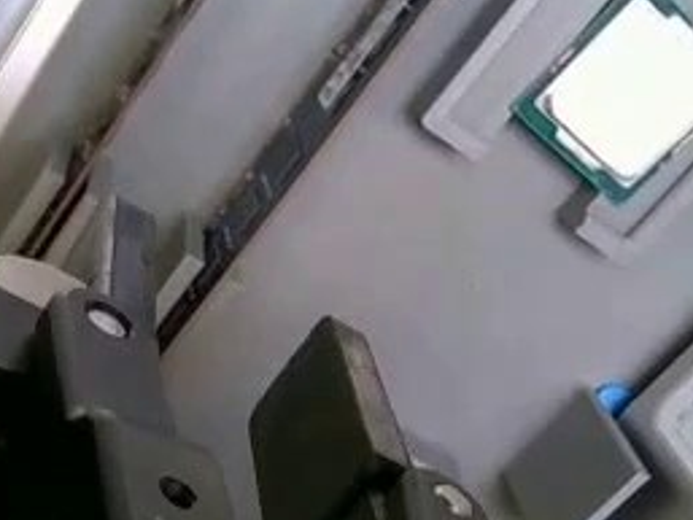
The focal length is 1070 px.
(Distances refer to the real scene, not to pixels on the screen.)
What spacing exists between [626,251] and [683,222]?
2.1 cm

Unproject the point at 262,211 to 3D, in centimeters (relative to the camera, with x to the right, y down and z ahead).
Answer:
(-1.9, -1.0, 23.6)

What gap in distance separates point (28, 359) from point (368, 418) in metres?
0.045

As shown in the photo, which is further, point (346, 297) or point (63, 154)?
point (346, 297)

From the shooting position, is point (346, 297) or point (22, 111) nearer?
point (22, 111)

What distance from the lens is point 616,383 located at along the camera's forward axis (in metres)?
0.293

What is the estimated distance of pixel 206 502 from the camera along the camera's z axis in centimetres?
8.9

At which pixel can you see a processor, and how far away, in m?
(640, 90), 0.245 m

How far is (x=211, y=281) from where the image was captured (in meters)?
0.236

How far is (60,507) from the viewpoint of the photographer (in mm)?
90

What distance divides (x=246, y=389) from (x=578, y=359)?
0.086 meters

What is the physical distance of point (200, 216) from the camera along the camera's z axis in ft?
0.828

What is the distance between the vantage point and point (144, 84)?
0.751 ft

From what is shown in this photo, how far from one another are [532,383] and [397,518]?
0.175m

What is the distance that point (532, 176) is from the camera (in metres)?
0.262

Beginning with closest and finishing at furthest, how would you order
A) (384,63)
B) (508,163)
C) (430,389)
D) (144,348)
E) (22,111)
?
(144,348), (384,63), (22,111), (508,163), (430,389)

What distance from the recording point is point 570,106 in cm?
24.4

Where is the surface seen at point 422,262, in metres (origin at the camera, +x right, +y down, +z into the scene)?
(0.018, 0.001, 0.267)
